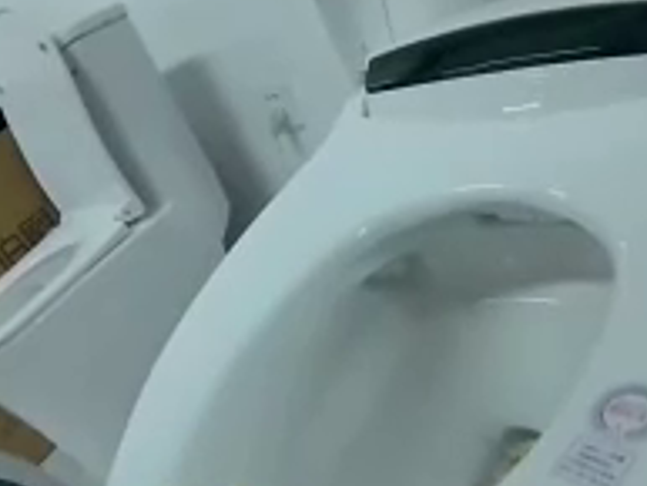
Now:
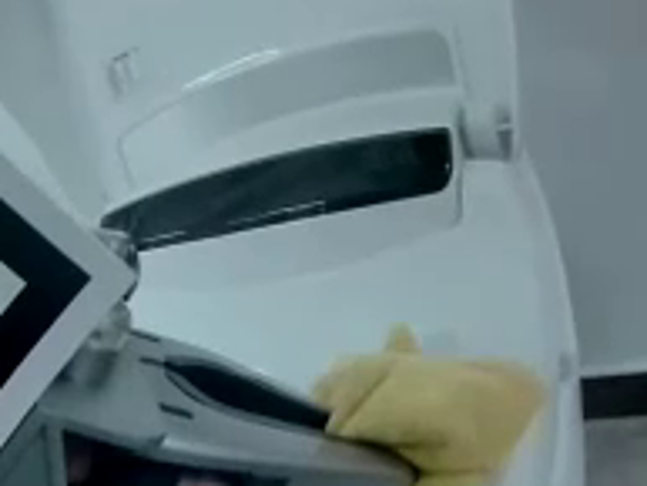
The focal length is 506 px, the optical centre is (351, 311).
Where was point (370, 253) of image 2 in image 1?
[642, 96]
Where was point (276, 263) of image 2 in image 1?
[553, 99]
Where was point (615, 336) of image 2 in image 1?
out of view
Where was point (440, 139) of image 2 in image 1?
out of view
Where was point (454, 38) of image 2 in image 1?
out of view
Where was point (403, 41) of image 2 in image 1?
out of view
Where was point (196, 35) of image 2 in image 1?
out of view
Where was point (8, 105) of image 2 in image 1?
out of view
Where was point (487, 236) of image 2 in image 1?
out of view
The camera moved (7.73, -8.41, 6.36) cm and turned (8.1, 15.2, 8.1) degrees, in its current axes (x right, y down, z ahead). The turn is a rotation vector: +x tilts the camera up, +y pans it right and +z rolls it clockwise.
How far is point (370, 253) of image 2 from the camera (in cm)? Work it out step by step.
Match in image 1: (642, 96)
Lens distortion: too large to triangulate
Depth by eye ~ 29.3 cm
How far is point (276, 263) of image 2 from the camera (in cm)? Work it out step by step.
Match in image 1: (553, 99)
Lens distortion: too large to triangulate
Depth by eye ~ 31.6 cm
